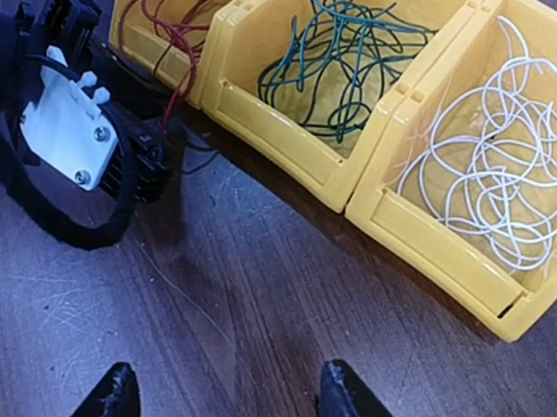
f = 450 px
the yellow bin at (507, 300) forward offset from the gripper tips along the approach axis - 3.0 inches.
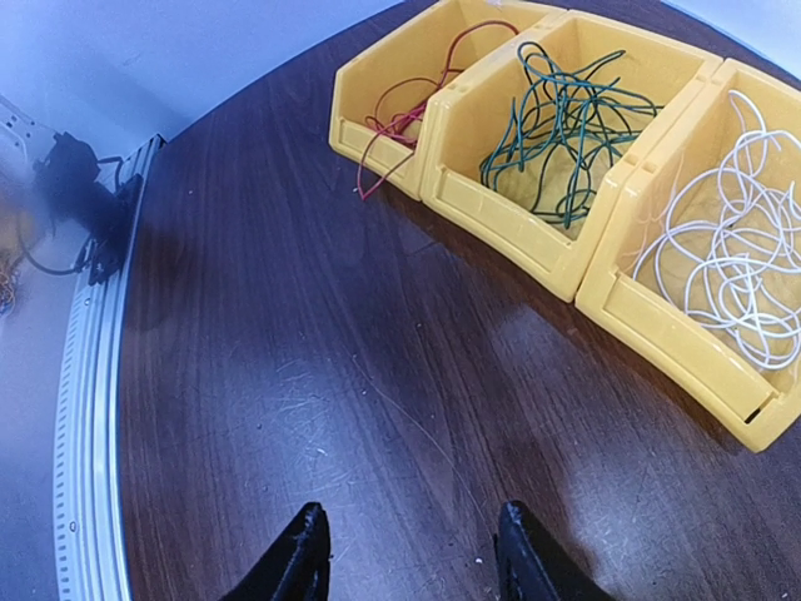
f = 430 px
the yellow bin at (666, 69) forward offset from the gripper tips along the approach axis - 7.6 inches.
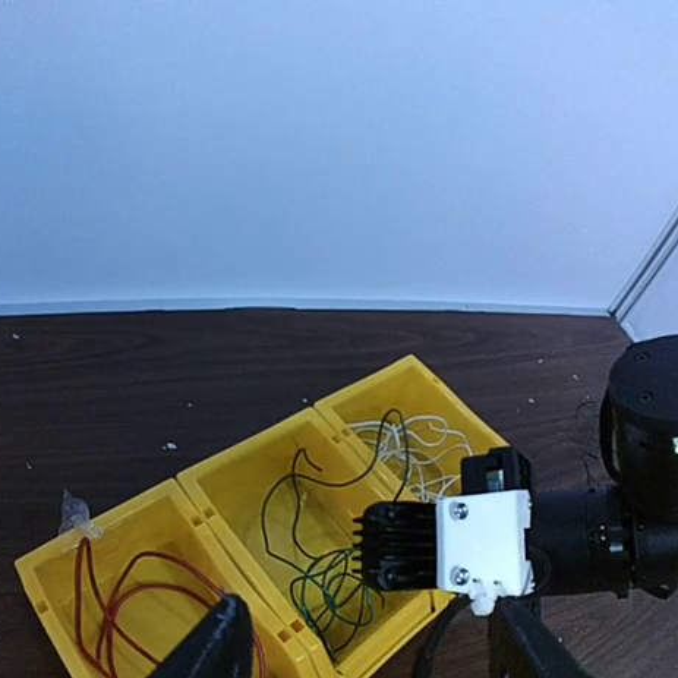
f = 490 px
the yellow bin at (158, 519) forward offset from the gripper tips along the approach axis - 6.4 inches.
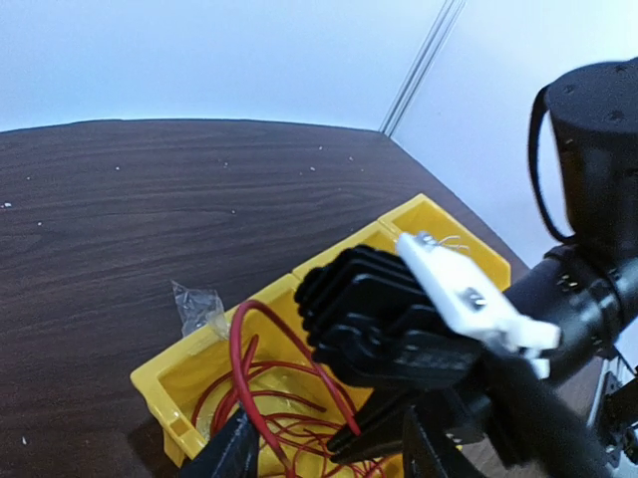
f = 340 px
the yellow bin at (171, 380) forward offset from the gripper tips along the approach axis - 1.7 inches.
